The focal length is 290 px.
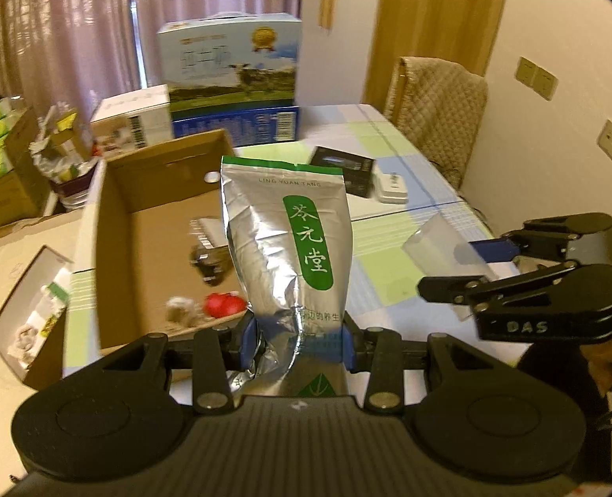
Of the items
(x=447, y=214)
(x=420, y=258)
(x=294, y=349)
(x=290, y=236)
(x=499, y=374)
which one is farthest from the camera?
(x=447, y=214)

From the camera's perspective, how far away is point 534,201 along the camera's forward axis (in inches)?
30.33

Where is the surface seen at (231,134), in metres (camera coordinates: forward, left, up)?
(0.597, 0.163, 0.251)

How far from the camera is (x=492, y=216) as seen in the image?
97.6 cm

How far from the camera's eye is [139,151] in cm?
39.9

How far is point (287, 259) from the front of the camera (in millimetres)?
133

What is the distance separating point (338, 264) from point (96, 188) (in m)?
0.616

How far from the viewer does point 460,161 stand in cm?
101.4

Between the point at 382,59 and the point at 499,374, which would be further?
the point at 382,59

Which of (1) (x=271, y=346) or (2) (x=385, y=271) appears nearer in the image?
(1) (x=271, y=346)

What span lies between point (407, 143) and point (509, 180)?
49.9cm

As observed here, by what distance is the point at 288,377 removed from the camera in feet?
0.386

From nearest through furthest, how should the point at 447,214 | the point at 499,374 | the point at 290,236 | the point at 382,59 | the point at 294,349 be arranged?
the point at 499,374, the point at 294,349, the point at 290,236, the point at 447,214, the point at 382,59

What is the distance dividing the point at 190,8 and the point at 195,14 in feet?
0.168

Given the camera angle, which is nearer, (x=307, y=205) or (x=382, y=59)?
(x=307, y=205)

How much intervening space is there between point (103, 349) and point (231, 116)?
514mm

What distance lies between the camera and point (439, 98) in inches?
31.52

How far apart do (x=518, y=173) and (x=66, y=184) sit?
168.5 centimetres

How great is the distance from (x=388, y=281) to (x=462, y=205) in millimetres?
292

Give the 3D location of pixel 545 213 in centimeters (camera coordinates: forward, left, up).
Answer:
(72.9, -79.7, 11.3)

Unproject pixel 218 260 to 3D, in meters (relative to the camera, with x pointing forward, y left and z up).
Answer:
(0.396, 0.122, -0.017)

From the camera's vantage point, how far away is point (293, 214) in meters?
0.152

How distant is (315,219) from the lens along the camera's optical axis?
0.505 feet
